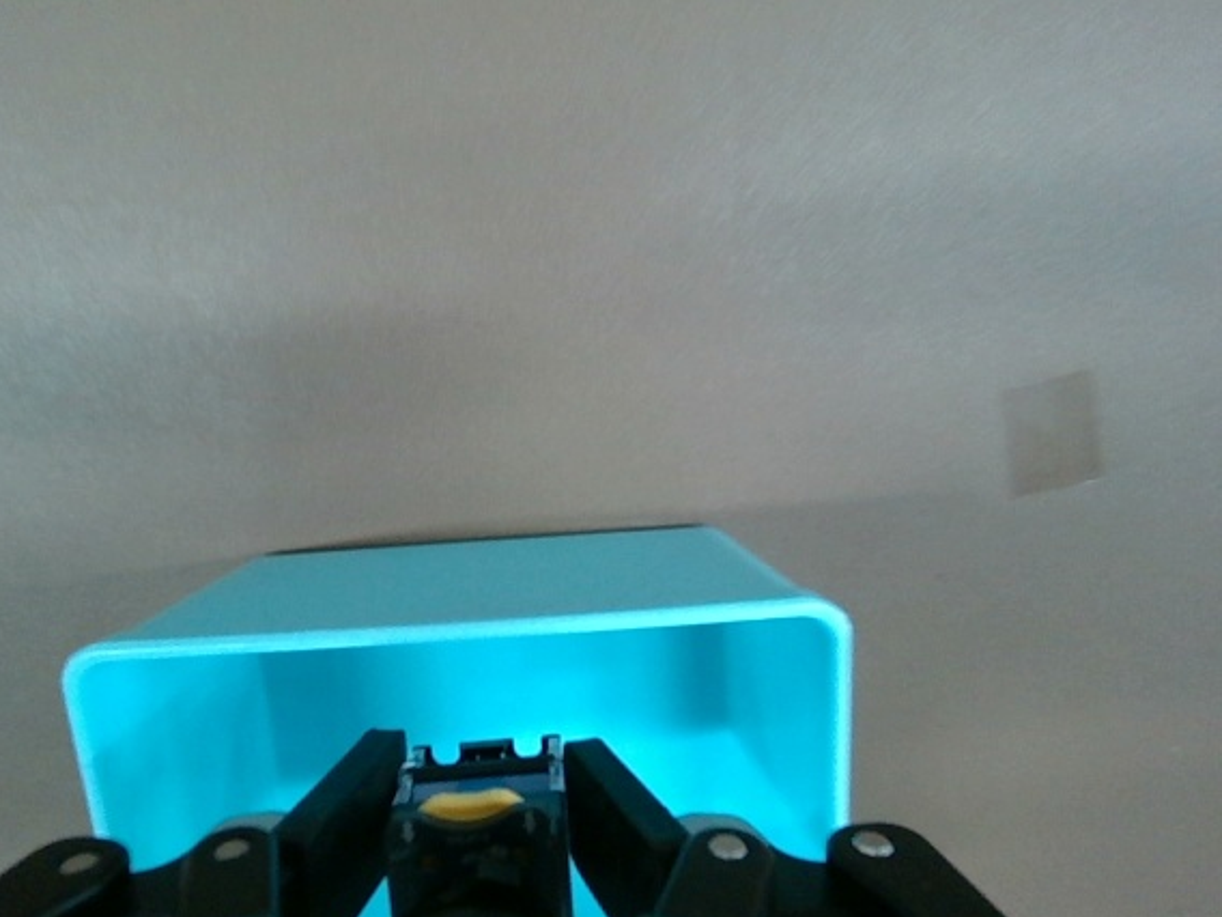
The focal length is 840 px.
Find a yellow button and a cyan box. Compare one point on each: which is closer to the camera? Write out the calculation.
Yellow button: pixel (474, 806), depth: about 12.6 cm
Cyan box: pixel (248, 715), depth: about 21.8 cm
Comparison: 12.6 < 21.8
Answer: yellow button
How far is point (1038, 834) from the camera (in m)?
0.24
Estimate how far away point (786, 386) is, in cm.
21.6
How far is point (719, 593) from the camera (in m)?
0.16
